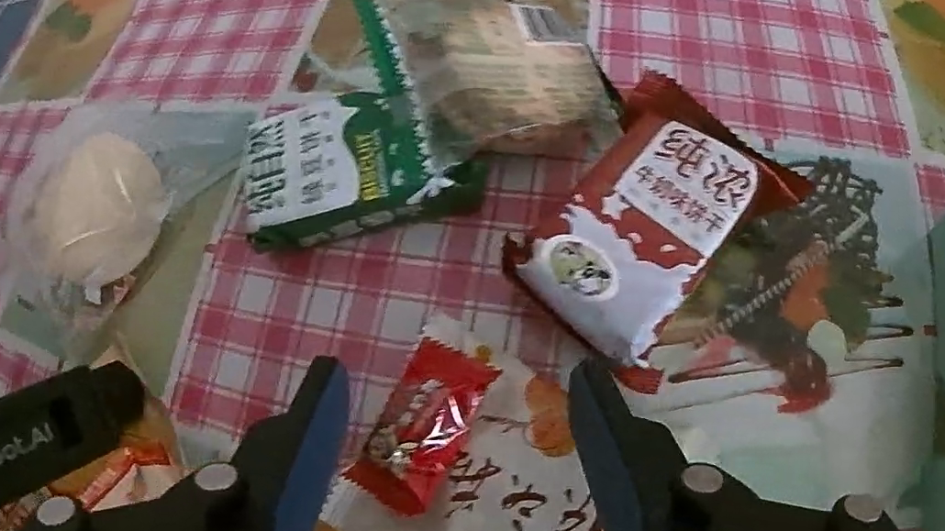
The red-and-white packet near column 614, row 259 sits, compared with the red packet near column 420, row 433, to the right in the photo.
Vertical direction in the photo, the red-and-white packet near column 614, row 259 to the red packet near column 420, row 433: down.
